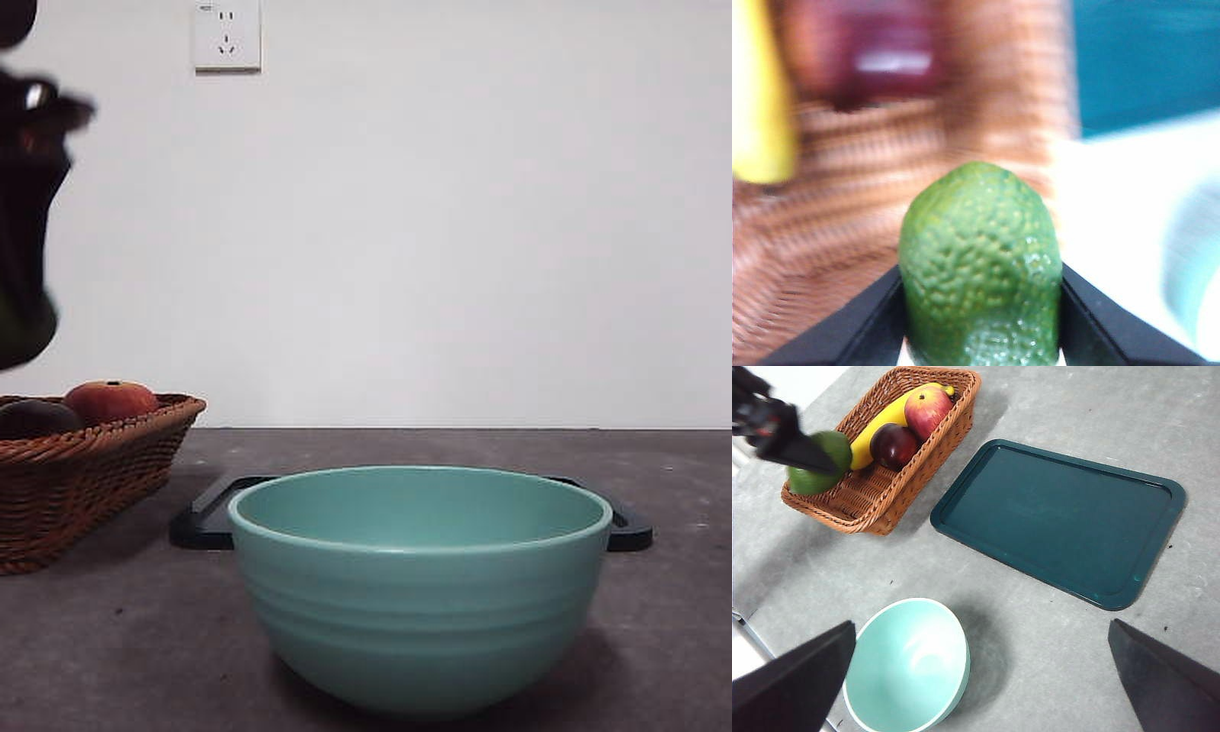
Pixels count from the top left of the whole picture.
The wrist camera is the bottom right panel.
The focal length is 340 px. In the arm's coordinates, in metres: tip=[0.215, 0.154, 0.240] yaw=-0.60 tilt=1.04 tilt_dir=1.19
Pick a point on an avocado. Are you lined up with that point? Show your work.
Avocado: pixel (837, 448)
Going straight down, the gripper lands at: (1070, 727)
Error right in the picture: about -0.224 m
Error up in the picture: about 0.303 m
Picture right, in the arm's axes = (cos(yaw), sin(yaw)) = (cos(-0.60), sin(-0.60)) = (0.825, -0.565)
Picture up, in the arm's axes = (-sin(yaw), cos(yaw)) = (0.565, 0.825)
Move = error right * picture right + error up * picture up = -0.224 * (0.825, -0.565) + 0.303 * (0.565, 0.825) = (-0.014, 0.377) m
Goal = tip + move = (0.215, 0.154) + (-0.014, 0.377) = (0.201, 0.531) m
Length of the move = sqrt((-0.014)^2 + 0.377^2) = 0.377 m
Lined up (within 0.02 m)? 0.377 >= 0.02, so no
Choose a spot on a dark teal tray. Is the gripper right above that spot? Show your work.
Dark teal tray: pixel (1060, 521)
Going straight down, the gripper lands at: (1070, 727)
Error right in the picture: about 0.022 m, ignoring height (the point only appears left of the landing spot because of the viewpoint)
Error up in the picture: about 0.207 m
Picture right, in the arm's axes = (cos(yaw), sin(yaw)) = (cos(-0.60), sin(-0.60)) = (0.825, -0.565)
Picture up, in the arm's axes = (-sin(yaw), cos(yaw)) = (0.565, 0.825)
Move = error right * picture right + error up * picture up = 0.022 * (0.825, -0.565) + 0.207 * (0.565, 0.825) = (0.135, 0.158) m
Goal = tip + move = (0.215, 0.154) + (0.135, 0.158) = (0.350, 0.312) m
Length of the move = sqrt(0.135^2 + 0.158^2) = 0.208 m
Lined up (within 0.02 m)? 0.208 >= 0.02, so no
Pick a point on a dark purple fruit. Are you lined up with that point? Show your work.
Dark purple fruit: pixel (892, 444)
Going straight down, the gripper lands at: (1070, 727)
Error right in the picture: about -0.177 m
Error up in the picture: about 0.340 m
Picture right, in the arm's axes = (cos(yaw), sin(yaw)) = (cos(-0.60), sin(-0.60)) = (0.825, -0.565)
Picture up, in the arm's axes = (-sin(yaw), cos(yaw)) = (0.565, 0.825)
Move = error right * picture right + error up * picture up = -0.177 * (0.825, -0.565) + 0.340 * (0.565, 0.825) = (0.046, 0.381) m
Goal = tip + move = (0.215, 0.154) + (0.046, 0.381) = (0.261, 0.535) m
Length of the move = sqrt(0.046^2 + 0.381^2) = 0.384 m
Lined up (within 0.02 m)? 0.384 >= 0.02, so no
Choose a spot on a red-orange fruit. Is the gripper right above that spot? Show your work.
Red-orange fruit: pixel (927, 411)
Going straight down, the gripper lands at: (1070, 727)
Error right in the picture: about -0.126 m
Error up in the picture: about 0.383 m
Picture right, in the arm's axes = (cos(yaw), sin(yaw)) = (cos(-0.60), sin(-0.60)) = (0.825, -0.565)
Picture up, in the arm's axes = (-sin(yaw), cos(yaw)) = (0.565, 0.825)
Move = error right * picture right + error up * picture up = -0.126 * (0.825, -0.565) + 0.383 * (0.565, 0.825) = (0.112, 0.387) m
Goal = tip + move = (0.215, 0.154) + (0.112, 0.387) = (0.327, 0.541) m
Length of the move = sqrt(0.112^2 + 0.387^2) = 0.403 m
Lined up (within 0.02 m)? 0.403 >= 0.02, so no
